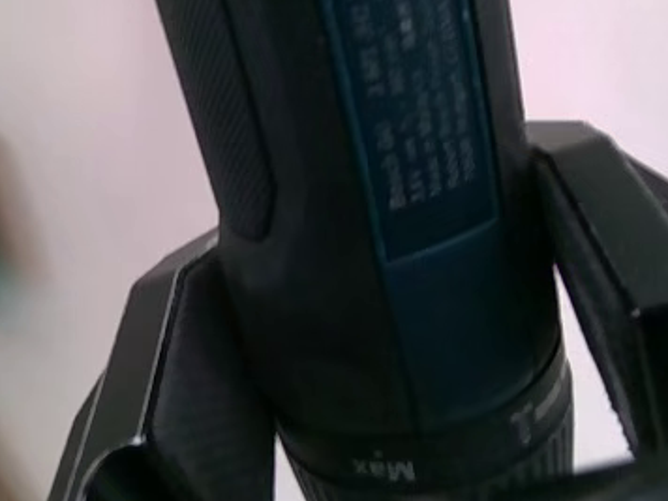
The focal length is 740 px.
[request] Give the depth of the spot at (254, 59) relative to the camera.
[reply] 6.0 cm
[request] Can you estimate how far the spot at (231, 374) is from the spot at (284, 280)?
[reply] 1.4 cm
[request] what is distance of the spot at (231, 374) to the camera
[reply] 7.9 cm
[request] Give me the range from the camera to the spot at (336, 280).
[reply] 7.0 cm
